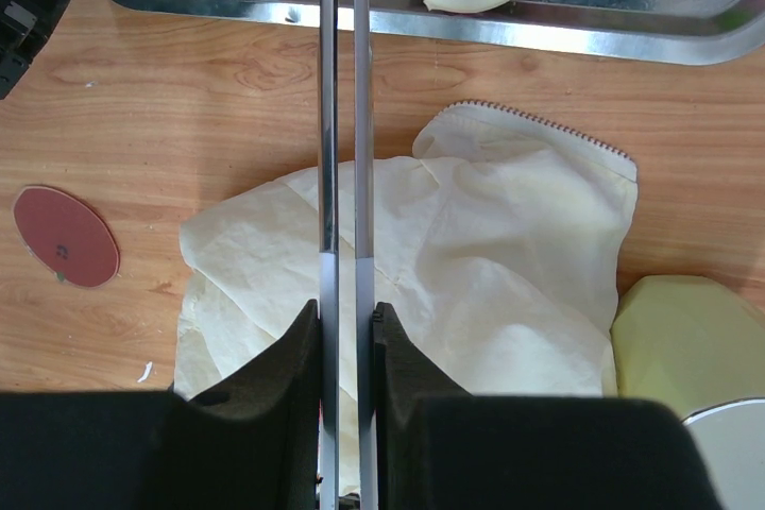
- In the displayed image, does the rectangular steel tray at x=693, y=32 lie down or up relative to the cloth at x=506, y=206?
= up
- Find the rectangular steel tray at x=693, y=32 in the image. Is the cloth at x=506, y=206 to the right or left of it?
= left
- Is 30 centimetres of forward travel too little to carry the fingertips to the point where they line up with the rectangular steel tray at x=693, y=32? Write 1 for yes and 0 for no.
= 0
